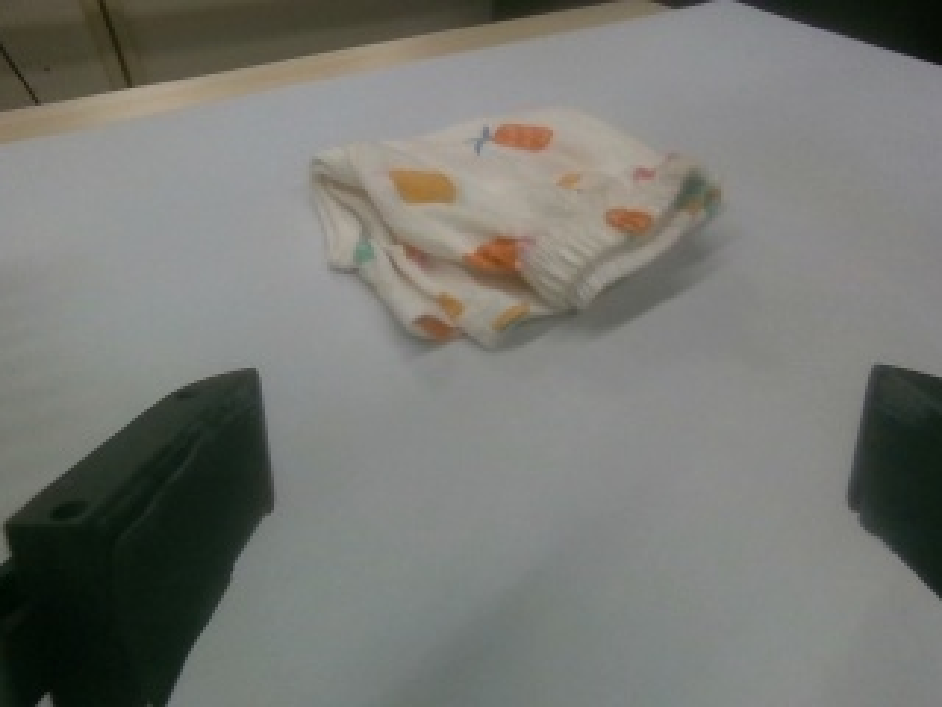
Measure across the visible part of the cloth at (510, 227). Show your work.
Actual size ≈ 15.5 cm
Edges: (330, 263), (717, 187)
Size in the image = sqrt((717 - 330)^2 + (263 - 187)^2) = 394 px
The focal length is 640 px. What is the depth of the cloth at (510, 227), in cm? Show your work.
Depth = focal length * actual size / size in the image = 640 * 15.5 / 394 = 25.2 cm
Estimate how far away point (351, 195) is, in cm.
27.2
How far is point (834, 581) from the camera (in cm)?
16.5
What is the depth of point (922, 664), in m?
0.151
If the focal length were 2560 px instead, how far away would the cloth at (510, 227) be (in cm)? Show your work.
Depth = focal length * actual size / size in the image = 2560 * 15.5 / 394 = 100.7 cm
